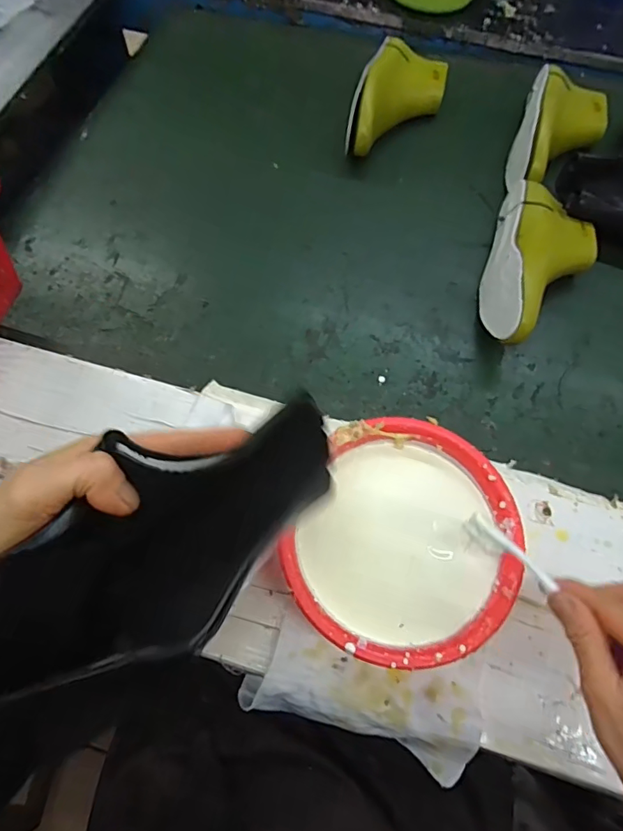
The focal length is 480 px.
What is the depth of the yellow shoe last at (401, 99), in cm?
71.4
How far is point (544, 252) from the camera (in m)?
0.538
